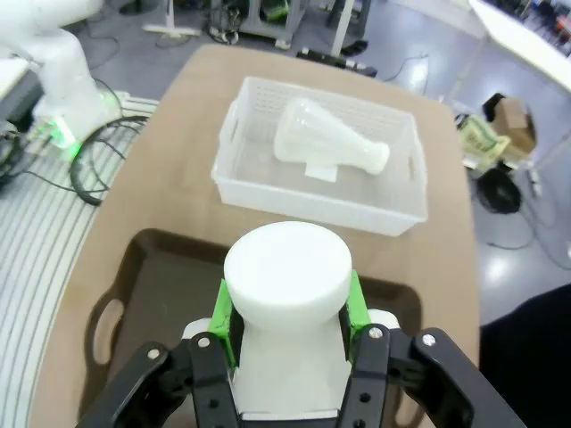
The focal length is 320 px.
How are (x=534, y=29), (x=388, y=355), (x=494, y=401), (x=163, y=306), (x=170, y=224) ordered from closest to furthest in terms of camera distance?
1. (x=494, y=401)
2. (x=388, y=355)
3. (x=163, y=306)
4. (x=170, y=224)
5. (x=534, y=29)

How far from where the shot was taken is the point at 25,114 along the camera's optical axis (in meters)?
0.588

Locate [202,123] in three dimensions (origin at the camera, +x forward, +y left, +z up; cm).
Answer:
(51.9, 14.0, 16.7)

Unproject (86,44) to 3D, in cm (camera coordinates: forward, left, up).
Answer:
(189.2, 154.4, 137.6)

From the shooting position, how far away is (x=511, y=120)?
1.544m

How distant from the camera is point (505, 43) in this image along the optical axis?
1057 mm

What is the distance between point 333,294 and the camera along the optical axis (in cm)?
11.5

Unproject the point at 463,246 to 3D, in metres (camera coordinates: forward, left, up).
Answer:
(0.474, -0.289, -0.039)

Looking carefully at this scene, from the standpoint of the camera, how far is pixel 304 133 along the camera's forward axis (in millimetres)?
442

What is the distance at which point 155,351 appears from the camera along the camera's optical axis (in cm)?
9.6

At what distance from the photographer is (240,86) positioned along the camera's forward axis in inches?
22.67

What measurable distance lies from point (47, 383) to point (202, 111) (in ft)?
1.616

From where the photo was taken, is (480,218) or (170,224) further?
(480,218)

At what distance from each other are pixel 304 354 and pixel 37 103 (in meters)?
0.887

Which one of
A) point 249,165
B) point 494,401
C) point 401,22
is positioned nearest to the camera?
point 494,401

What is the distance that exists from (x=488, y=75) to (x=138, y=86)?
10.162 ft

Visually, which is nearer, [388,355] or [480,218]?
[388,355]

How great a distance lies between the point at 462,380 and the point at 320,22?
2812mm

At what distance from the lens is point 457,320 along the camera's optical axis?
0.411 meters

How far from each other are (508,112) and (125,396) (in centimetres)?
217.6

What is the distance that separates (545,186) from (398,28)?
6.351 ft

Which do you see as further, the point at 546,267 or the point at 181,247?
the point at 546,267

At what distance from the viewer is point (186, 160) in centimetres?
47.9
